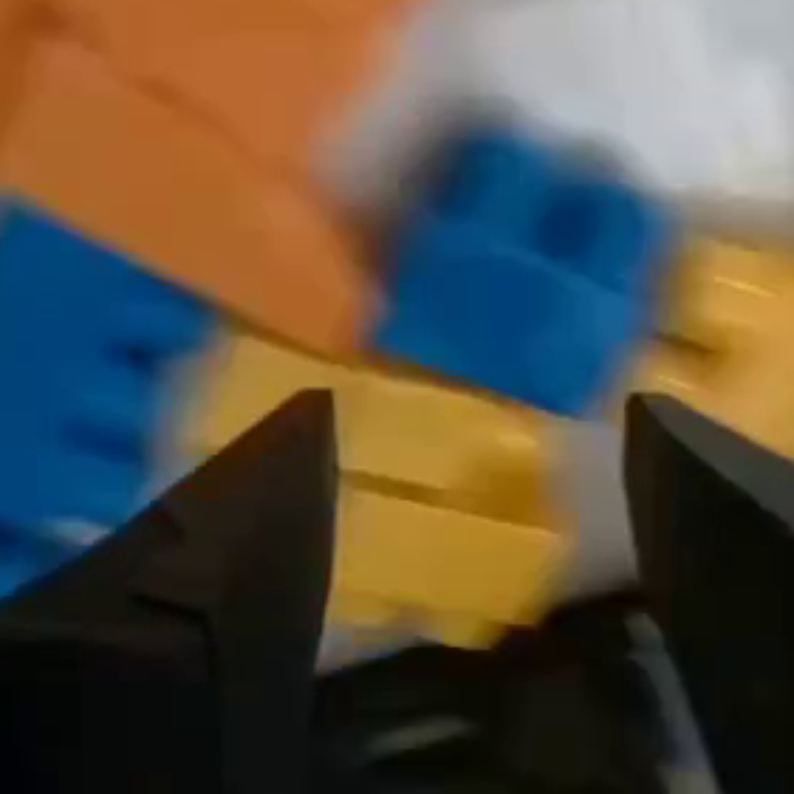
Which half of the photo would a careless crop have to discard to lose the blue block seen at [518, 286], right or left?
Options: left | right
right
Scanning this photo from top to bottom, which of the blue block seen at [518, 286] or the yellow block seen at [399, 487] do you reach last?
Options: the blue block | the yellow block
the yellow block
